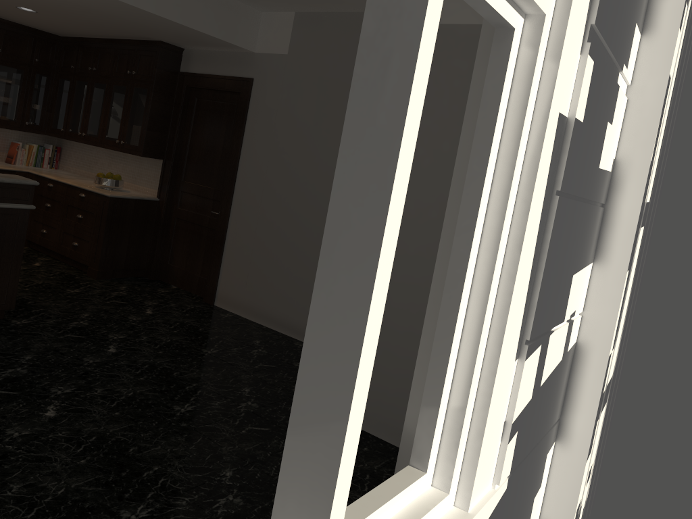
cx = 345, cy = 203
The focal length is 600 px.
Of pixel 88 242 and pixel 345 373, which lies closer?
pixel 345 373

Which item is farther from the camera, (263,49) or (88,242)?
(88,242)

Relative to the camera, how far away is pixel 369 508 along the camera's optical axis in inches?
64.2

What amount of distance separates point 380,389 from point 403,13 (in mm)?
2947

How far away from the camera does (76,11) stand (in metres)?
5.56

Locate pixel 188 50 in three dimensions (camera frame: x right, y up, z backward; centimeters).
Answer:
(-173, 168, -656)

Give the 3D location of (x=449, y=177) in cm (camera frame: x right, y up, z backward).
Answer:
(62, 15, -356)

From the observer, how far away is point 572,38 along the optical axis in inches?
75.7

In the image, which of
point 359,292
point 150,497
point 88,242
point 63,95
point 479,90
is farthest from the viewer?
point 63,95

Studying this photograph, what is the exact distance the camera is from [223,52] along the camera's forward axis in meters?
6.24

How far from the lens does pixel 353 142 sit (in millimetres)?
1305

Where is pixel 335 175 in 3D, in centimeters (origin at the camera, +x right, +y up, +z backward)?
(-2, 6, -133)

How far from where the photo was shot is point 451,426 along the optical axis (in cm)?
192

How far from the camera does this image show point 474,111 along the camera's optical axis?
200cm

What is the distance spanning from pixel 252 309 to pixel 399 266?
8.19 ft

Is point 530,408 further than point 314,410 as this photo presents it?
Yes

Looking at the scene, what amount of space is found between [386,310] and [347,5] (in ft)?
9.08

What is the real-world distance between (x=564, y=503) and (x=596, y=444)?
0.38 metres

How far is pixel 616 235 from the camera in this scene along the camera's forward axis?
285 centimetres

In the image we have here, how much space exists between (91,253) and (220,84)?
7.42ft

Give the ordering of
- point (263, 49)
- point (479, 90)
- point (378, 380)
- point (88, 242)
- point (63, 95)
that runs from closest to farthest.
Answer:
1. point (479, 90)
2. point (378, 380)
3. point (263, 49)
4. point (88, 242)
5. point (63, 95)

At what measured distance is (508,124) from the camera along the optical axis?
73.7 inches

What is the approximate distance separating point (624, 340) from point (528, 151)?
2044mm
